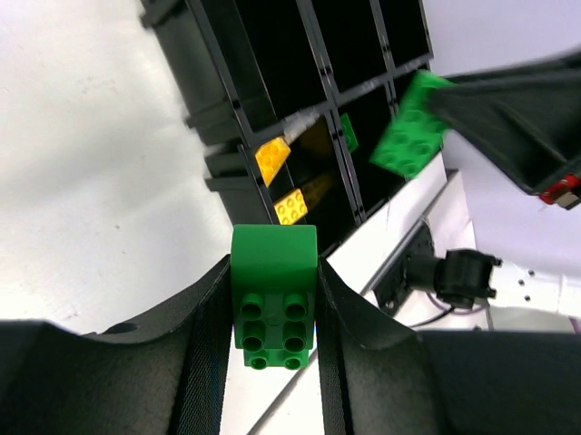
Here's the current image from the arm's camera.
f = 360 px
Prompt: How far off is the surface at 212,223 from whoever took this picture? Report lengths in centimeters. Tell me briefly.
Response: Depth: 35.8 centimetres.

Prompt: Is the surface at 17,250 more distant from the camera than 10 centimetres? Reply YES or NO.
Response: YES

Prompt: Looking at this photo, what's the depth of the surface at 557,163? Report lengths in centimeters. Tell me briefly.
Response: About 18.6 centimetres from the camera.

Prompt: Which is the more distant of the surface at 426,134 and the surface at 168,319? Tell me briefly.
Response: The surface at 426,134 lies farther out.

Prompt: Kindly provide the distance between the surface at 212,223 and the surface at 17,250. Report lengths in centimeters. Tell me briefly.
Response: Roughly 16.0 centimetres in a straight line.

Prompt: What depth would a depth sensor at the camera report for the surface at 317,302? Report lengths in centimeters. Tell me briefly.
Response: 12.6 centimetres from the camera.

